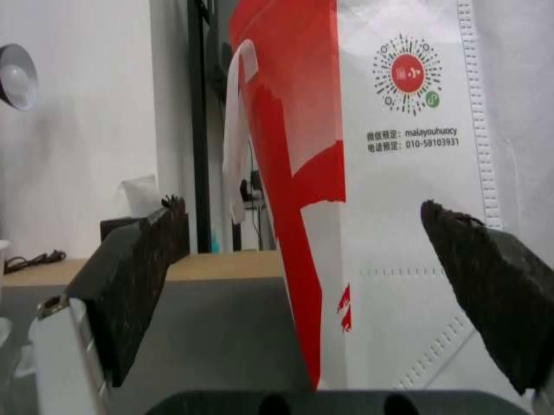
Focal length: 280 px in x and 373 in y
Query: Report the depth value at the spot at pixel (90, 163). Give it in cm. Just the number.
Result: 88.6
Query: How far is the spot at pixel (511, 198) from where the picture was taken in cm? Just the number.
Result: 17.8
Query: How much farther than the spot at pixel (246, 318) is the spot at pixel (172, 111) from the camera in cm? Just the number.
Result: 56.1
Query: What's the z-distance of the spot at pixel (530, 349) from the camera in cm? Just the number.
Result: 7.3
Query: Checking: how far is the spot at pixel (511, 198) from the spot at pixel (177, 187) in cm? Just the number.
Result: 96.1
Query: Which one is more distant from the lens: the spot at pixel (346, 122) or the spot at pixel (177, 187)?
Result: spot at pixel (177, 187)
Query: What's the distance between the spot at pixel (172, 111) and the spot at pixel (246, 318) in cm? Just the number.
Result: 74.4
